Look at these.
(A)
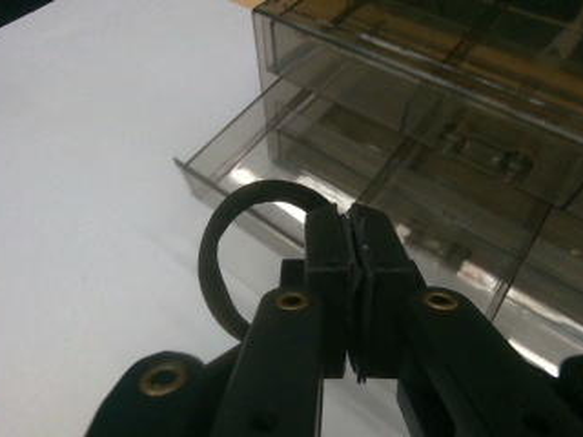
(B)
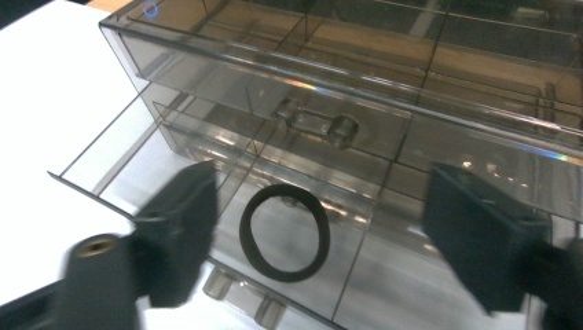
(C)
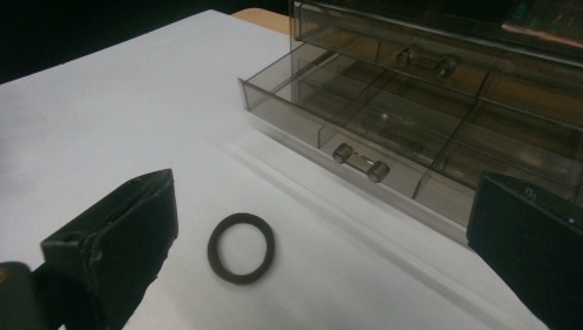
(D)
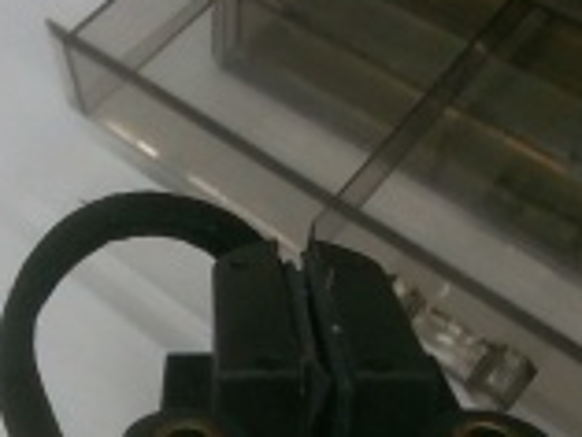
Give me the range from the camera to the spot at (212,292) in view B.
~12.6 centimetres
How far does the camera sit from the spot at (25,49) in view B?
~32.4 centimetres
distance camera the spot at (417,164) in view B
~12.2 centimetres
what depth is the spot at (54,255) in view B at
~18.8 centimetres
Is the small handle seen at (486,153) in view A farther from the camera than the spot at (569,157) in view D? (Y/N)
N
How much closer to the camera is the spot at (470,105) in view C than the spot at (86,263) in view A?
3.5 centimetres
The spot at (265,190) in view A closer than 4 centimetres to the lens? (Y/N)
N
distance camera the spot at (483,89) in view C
~18.2 centimetres
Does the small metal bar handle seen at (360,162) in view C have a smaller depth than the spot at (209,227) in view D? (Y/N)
N
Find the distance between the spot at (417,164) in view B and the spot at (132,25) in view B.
~14.8 centimetres
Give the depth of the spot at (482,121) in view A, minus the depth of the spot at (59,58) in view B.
-16.5 centimetres
